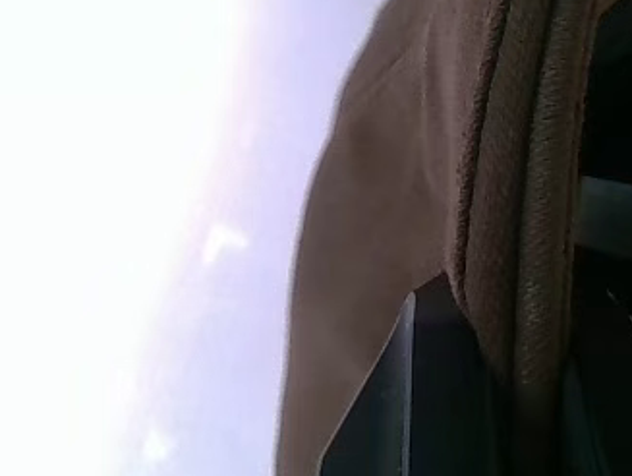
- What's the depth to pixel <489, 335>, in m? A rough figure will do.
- 0.07m
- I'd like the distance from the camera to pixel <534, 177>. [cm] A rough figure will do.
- 7cm
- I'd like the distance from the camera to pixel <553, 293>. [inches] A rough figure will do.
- 3in
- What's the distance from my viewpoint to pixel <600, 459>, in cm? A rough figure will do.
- 6cm
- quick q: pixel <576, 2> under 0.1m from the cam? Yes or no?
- yes
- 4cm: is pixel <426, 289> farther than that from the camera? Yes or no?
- yes
